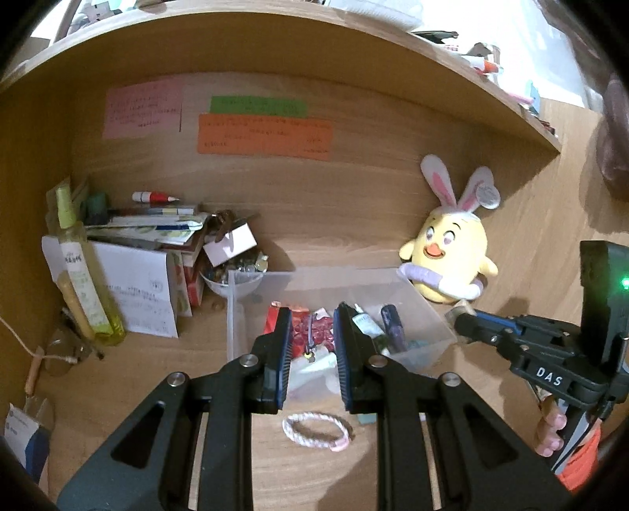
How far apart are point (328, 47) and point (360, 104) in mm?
174

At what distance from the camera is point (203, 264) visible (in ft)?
1.086

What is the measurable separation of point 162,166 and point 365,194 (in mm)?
350

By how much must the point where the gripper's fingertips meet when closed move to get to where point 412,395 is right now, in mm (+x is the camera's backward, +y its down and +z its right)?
(71, 8, 30)

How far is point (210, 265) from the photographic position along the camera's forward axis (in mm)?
332

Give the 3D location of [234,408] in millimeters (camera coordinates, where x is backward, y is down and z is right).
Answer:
(-56, 44, -23)

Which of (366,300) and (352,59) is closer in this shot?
(352,59)

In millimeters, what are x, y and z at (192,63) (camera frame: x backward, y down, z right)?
(-211, -251, -161)

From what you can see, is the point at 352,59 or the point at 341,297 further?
the point at 341,297

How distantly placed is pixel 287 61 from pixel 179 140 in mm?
196

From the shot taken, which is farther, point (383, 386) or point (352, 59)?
point (352, 59)

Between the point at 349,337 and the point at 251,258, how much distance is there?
29.4 centimetres

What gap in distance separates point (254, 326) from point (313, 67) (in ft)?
1.190

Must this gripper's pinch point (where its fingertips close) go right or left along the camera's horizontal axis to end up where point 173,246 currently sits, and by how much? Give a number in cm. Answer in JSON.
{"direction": "left", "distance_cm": 16.2}

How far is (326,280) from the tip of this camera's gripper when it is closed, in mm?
218

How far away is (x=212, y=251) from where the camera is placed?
1.049 feet

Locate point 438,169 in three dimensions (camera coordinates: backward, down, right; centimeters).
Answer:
(-39.1, -15.9, 23.3)

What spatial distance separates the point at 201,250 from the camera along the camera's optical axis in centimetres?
33.8

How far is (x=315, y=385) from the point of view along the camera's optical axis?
0.695ft

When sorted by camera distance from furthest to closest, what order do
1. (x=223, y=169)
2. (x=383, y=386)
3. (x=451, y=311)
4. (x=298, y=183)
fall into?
(x=298, y=183) → (x=223, y=169) → (x=451, y=311) → (x=383, y=386)

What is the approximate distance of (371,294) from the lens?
388mm

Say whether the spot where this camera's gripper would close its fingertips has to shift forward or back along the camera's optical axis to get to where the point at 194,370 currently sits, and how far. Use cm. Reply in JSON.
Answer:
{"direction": "forward", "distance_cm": 11.4}

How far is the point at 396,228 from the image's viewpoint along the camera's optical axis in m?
0.475

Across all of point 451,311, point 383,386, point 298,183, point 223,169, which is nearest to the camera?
point 383,386

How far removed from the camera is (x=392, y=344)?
308 millimetres

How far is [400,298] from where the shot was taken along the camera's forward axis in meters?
0.364

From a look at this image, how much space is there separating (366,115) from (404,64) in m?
0.167
